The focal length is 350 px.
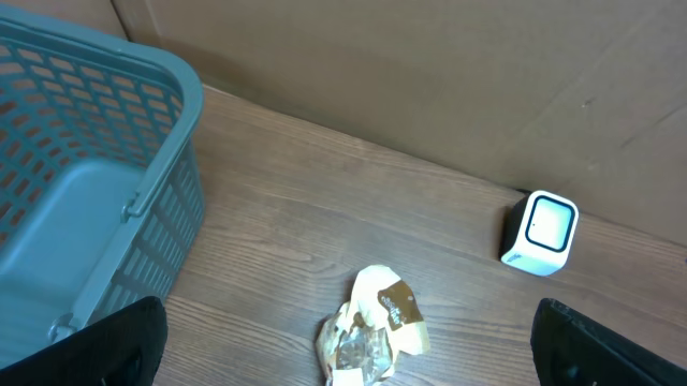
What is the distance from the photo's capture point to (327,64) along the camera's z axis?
578 mm

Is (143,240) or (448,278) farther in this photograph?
(448,278)

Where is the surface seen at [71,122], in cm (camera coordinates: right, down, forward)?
(-39.5, -10.3, 49.6)

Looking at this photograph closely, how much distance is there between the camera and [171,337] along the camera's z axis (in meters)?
0.091

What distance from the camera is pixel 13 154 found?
466mm

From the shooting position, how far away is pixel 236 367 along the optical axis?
1.611 feet

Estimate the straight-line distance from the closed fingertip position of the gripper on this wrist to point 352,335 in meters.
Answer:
0.427

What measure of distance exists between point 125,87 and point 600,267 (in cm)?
81.2

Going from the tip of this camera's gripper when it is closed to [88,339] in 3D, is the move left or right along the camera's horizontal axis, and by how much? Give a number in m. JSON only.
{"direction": "left", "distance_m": 0.051}

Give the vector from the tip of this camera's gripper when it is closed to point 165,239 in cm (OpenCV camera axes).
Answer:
(-20.6, 1.9, 30.5)

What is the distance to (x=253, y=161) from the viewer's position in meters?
0.637

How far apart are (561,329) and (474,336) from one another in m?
0.540

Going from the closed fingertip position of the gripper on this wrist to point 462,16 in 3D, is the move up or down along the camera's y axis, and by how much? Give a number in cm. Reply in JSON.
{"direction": "up", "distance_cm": 26.0}

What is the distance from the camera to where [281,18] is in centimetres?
53.0

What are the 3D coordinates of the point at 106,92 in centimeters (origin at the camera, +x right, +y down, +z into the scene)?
(-28.9, -12.3, 41.8)

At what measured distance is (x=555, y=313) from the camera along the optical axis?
0.082 metres

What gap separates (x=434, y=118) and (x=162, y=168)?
447 mm

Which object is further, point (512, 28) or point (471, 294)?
point (471, 294)

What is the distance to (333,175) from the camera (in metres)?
0.649

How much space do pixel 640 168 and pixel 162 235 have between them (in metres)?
0.710

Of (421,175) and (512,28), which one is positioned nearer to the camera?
(512,28)

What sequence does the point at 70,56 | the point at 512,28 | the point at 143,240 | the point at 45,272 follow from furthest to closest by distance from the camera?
1. the point at 45,272
2. the point at 512,28
3. the point at 70,56
4. the point at 143,240

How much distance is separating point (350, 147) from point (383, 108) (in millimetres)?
102

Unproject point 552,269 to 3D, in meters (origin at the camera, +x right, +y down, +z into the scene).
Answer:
(0.350, 0.127, 0.585)

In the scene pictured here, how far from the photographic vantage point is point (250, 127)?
0.669 m

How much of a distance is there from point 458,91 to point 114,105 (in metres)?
0.498

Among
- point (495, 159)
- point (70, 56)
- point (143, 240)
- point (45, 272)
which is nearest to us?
point (143, 240)
